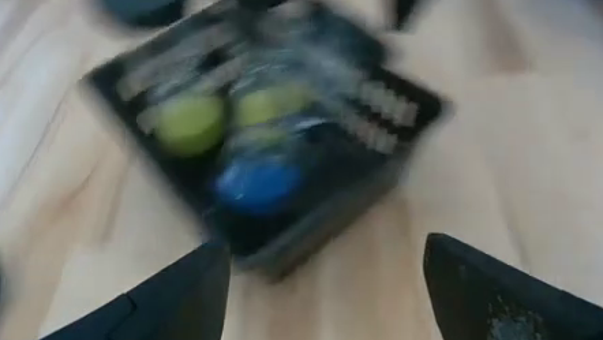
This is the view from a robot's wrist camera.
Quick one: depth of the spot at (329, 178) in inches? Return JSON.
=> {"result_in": 7.8}
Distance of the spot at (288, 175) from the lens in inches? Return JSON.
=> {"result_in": 7.7}
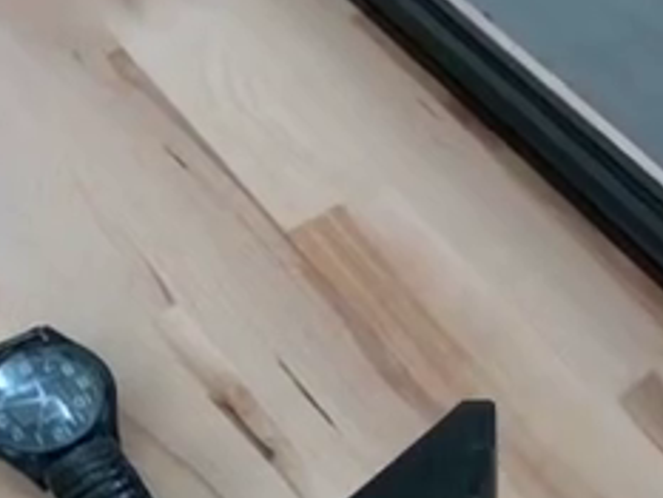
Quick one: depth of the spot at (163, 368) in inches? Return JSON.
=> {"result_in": 11.6}
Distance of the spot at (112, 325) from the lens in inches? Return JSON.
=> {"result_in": 12.0}
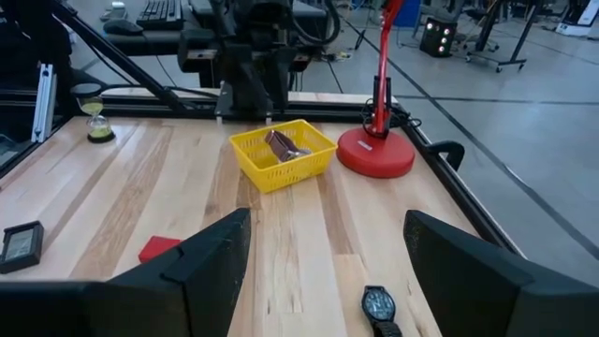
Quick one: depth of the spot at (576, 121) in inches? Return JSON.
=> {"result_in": 116.2}
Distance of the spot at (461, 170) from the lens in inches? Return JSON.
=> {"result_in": 84.9}
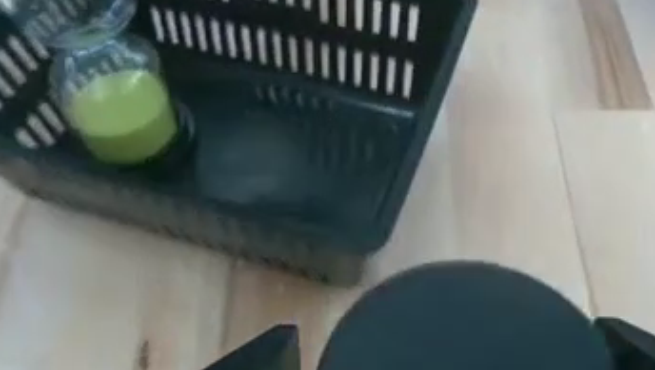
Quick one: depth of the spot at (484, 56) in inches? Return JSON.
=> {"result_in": 10.8}
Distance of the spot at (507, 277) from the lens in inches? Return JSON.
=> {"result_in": 3.7}
